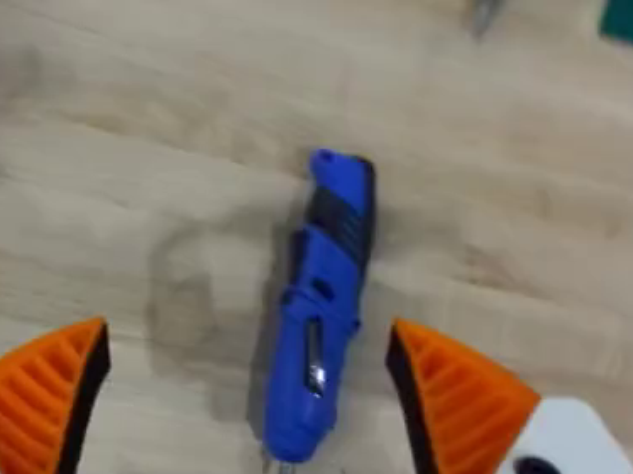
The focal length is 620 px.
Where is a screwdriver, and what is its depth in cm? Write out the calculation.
Position in the image: (322, 305)
Opposite edges: (280, 317), (355, 330)
Apparent size = √((355 − 280)² + (330 − 317)²) = 76 px
Actual size ≈ 4.9 cm
Distance from the camera = focal length × actual size / apparent size = 620 × 4.9 / 76 = 40.0 cm
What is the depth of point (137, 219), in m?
0.418
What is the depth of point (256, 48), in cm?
41.8
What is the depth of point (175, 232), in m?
0.420
